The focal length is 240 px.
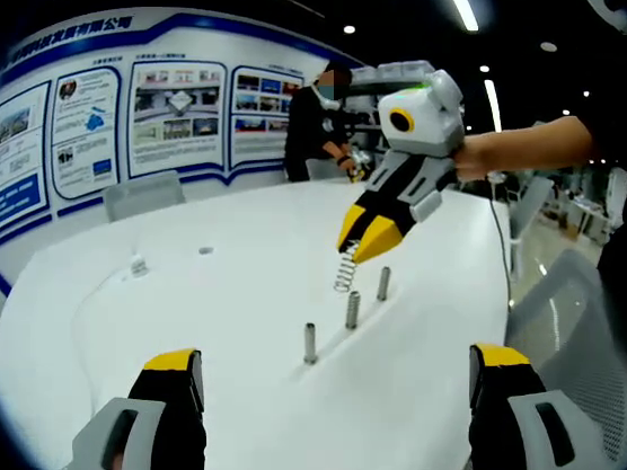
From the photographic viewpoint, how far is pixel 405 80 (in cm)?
198.8

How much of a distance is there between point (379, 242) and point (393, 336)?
167mm

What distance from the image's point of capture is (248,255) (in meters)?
0.517

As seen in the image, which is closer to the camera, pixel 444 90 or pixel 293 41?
pixel 444 90

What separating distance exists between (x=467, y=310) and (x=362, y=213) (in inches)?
10.80

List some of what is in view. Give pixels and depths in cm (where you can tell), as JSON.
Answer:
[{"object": "spring", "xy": [347, 268]}, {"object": "standing person", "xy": [319, 121], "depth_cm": 147.0}]

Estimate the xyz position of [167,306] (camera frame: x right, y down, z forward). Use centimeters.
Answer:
(-24.6, 11.6, 33.4)

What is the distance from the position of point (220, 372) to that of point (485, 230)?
90.4 centimetres

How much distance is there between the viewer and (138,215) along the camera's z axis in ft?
2.703

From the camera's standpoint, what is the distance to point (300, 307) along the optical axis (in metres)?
0.357

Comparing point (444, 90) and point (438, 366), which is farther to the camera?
point (438, 366)

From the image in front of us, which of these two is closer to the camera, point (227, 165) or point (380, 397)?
point (380, 397)

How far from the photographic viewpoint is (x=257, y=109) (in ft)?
7.393

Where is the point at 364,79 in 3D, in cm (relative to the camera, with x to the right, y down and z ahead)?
(55.9, -181.6, 231.5)

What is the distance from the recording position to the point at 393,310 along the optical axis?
34.5 centimetres

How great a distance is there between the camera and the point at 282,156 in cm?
268.8

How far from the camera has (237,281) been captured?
0.420 metres

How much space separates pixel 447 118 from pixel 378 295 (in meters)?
0.284
